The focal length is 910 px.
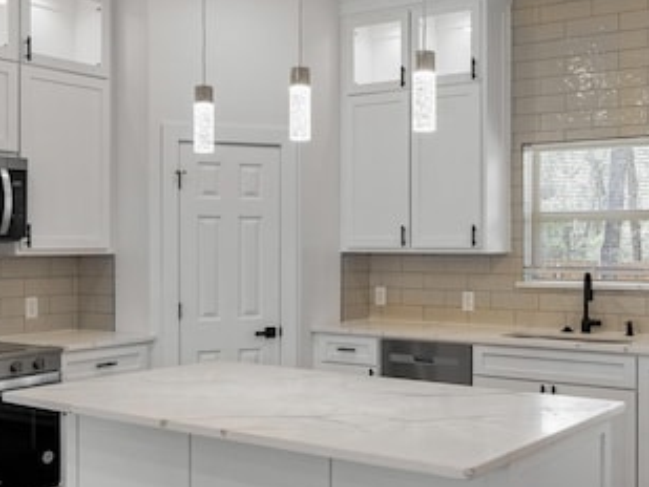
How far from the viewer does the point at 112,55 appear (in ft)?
17.2

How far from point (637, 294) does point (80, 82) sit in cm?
325

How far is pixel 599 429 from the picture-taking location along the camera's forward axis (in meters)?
2.82

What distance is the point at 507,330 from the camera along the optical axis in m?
5.23

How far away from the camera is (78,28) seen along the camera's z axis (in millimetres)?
5181

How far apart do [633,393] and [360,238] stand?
195 centimetres

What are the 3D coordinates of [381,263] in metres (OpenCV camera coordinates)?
(0.37, 0.13, 5.95)

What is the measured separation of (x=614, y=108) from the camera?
504 cm

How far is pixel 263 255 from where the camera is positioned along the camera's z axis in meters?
5.30

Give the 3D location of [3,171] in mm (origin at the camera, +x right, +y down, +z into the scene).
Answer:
(-1568, -354, 4610)

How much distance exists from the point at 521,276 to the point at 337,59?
176cm

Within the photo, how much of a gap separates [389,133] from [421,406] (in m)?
2.88

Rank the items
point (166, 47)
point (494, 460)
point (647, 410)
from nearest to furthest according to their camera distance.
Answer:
point (494, 460) < point (647, 410) < point (166, 47)

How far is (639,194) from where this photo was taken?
16.4 ft

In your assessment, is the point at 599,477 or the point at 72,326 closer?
the point at 599,477

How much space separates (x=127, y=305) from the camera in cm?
514

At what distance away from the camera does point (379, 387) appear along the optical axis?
3205 mm

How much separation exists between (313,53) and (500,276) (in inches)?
68.9

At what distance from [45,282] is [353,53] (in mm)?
2281

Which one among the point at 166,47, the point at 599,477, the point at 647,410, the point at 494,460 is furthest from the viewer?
the point at 166,47

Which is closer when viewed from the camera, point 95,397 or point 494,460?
point 494,460

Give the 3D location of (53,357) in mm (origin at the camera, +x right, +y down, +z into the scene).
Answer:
(-1314, 559, 4549)
